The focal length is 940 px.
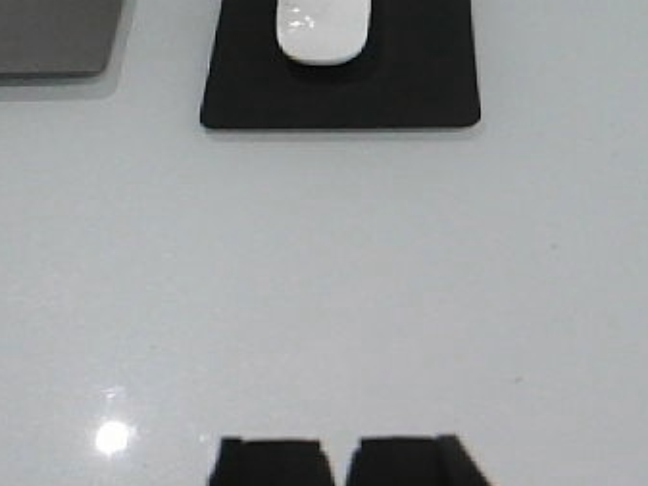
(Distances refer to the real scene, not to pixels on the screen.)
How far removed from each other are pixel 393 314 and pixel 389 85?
17.1 centimetres

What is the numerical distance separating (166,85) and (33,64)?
0.273 ft

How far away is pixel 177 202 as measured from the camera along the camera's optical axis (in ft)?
1.683

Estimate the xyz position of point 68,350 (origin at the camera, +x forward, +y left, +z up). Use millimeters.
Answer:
(451, 122, -51)

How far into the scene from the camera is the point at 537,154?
0.526 m

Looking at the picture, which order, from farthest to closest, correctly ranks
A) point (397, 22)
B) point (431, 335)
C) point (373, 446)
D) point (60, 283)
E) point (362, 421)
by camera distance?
point (397, 22) → point (60, 283) → point (431, 335) → point (362, 421) → point (373, 446)

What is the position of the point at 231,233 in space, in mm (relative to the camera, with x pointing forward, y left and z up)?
(496, 48, 5)

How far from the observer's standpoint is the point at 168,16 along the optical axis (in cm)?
62.7

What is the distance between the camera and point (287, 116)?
0.553m

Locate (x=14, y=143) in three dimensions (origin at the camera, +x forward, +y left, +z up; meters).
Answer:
(0.550, 0.179, 0.058)

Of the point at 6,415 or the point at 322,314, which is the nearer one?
the point at 6,415

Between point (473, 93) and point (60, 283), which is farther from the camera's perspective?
point (473, 93)

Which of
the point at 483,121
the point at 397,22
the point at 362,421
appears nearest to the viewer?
the point at 362,421

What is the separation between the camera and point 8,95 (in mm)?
579

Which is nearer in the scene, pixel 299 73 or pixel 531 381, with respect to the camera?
pixel 531 381

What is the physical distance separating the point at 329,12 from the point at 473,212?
0.169 meters

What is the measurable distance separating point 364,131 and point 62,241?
17.9 cm

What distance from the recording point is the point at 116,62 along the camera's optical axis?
0.597 meters

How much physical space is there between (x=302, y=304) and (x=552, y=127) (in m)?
0.186

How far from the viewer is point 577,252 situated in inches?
18.79

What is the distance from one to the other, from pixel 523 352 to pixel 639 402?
0.054 m

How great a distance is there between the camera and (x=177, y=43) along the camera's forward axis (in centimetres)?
60.8

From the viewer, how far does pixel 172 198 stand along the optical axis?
1.691 feet
